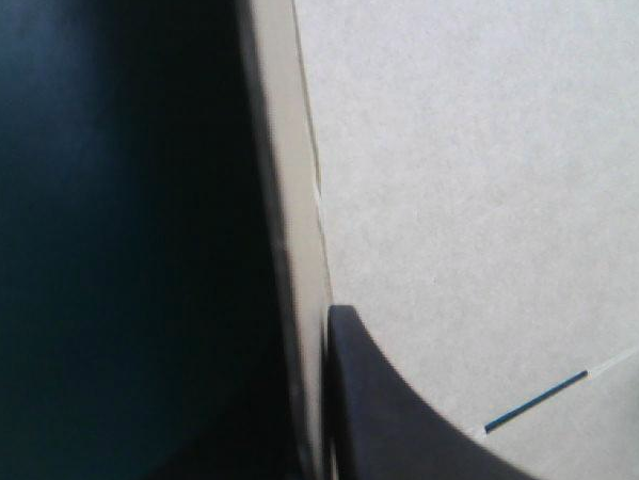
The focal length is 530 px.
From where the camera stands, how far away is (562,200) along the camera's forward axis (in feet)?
0.73

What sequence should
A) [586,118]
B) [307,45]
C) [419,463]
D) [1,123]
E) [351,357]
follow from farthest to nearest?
[586,118] → [307,45] → [1,123] → [351,357] → [419,463]

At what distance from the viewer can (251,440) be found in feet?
0.23

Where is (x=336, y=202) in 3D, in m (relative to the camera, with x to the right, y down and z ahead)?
(0.006, -0.012, 0.170)

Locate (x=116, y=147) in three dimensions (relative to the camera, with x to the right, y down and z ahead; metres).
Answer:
(-0.050, -0.023, 0.130)

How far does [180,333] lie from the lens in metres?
0.15

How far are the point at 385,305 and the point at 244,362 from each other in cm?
5.5

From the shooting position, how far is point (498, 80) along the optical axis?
0.626 feet

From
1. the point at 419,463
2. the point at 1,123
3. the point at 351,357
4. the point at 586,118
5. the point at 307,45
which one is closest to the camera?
the point at 419,463

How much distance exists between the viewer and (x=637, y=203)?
24.6 centimetres

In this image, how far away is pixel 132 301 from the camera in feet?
0.46

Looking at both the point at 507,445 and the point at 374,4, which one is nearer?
the point at 374,4

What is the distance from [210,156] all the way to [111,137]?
25 mm

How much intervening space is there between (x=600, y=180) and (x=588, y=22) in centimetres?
6.6

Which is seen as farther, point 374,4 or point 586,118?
point 586,118

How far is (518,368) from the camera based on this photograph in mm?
231

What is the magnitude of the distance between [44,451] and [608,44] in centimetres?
24.4

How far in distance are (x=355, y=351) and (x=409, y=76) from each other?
0.358 feet

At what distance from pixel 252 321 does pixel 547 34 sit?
15.2 cm

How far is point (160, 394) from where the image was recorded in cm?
15.2

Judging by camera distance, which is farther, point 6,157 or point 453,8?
point 453,8

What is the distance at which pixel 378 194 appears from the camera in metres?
0.18

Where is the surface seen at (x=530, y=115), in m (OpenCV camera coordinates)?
(0.081, -0.048, 0.202)
